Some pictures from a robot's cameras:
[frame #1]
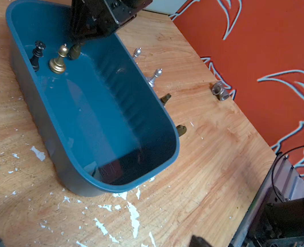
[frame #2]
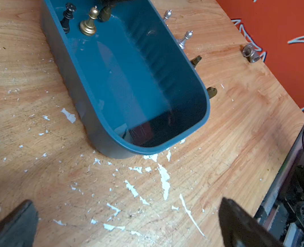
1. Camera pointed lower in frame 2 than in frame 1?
yes
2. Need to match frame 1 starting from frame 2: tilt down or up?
up
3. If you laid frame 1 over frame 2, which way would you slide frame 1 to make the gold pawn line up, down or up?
up
